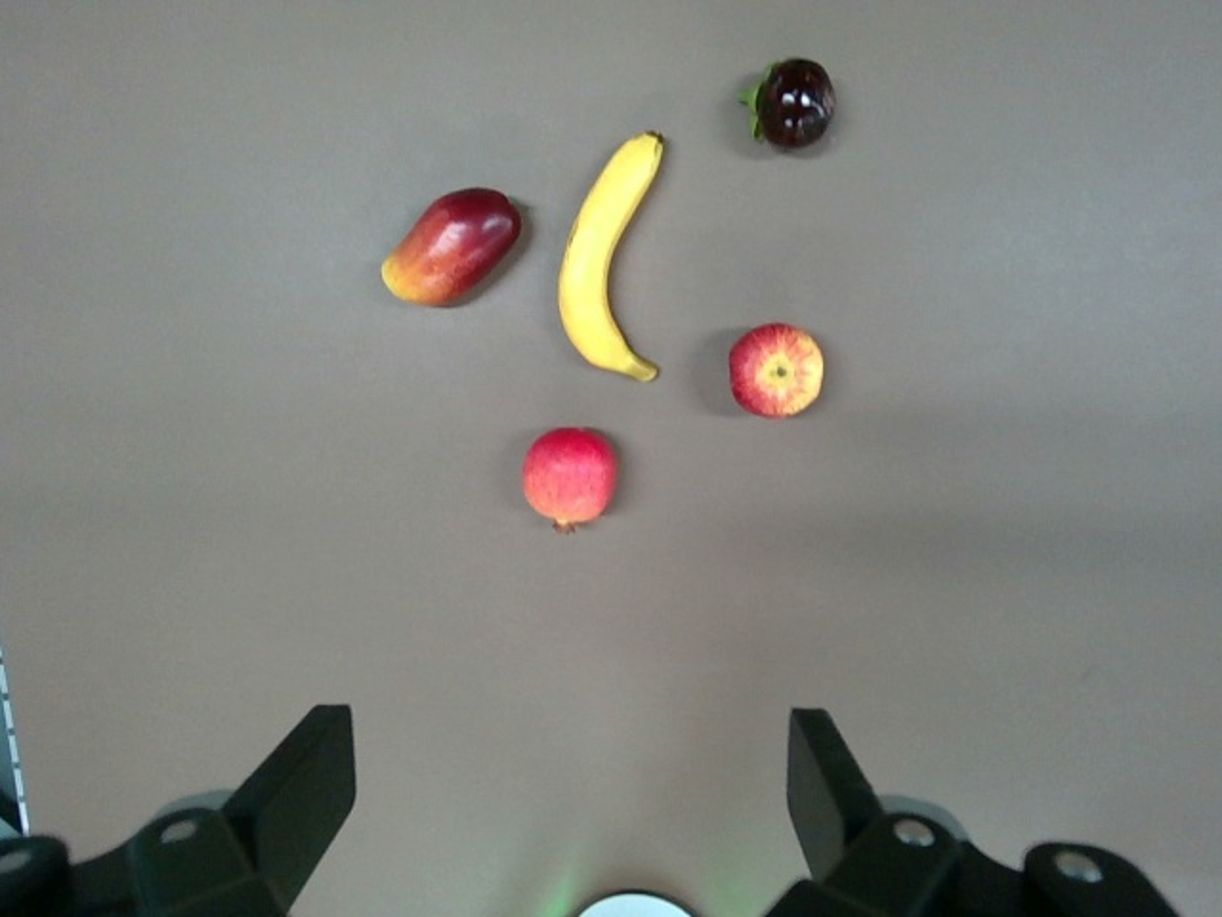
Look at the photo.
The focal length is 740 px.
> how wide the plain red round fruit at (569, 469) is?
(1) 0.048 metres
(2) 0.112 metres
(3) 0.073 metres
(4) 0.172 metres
(3)
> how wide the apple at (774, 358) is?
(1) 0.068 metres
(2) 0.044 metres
(1)
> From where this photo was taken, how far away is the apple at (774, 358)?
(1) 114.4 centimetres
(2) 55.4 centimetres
(2)
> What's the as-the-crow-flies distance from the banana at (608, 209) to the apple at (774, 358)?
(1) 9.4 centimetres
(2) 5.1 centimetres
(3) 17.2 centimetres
(3)
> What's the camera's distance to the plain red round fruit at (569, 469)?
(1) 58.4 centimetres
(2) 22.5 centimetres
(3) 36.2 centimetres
(1)
